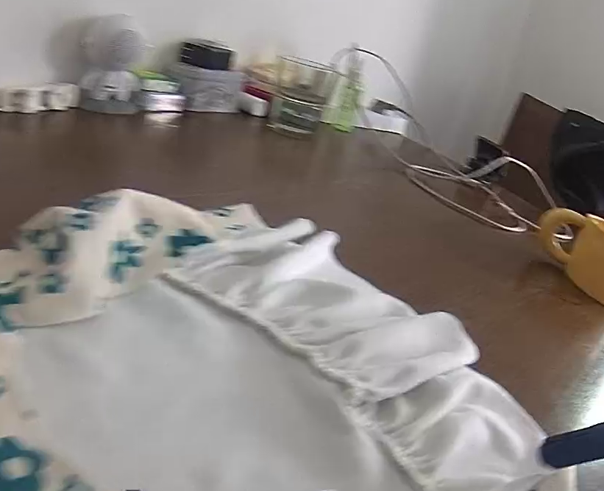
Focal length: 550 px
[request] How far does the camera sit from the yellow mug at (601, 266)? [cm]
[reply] Around 57.2 centimetres.
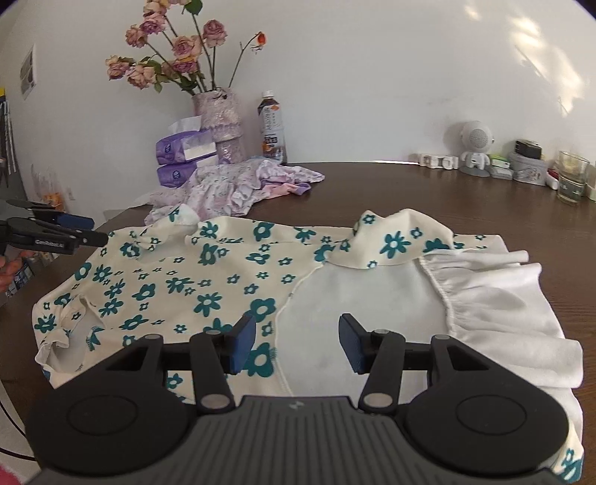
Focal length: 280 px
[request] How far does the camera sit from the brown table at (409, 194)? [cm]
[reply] Around 46.6 centimetres.
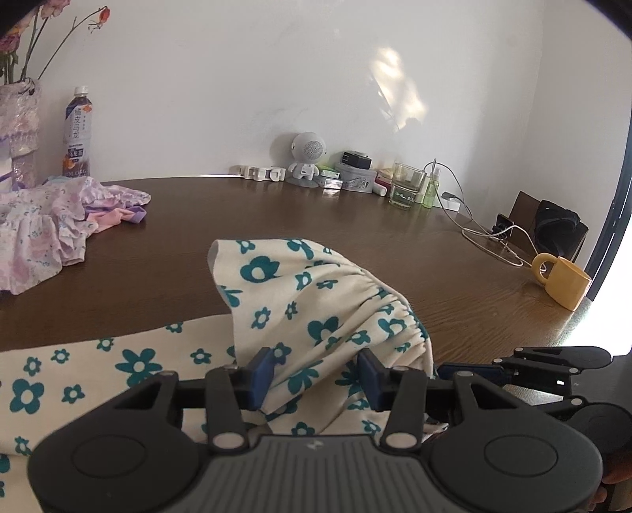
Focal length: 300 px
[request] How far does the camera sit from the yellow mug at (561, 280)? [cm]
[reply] Around 43.3 centimetres.
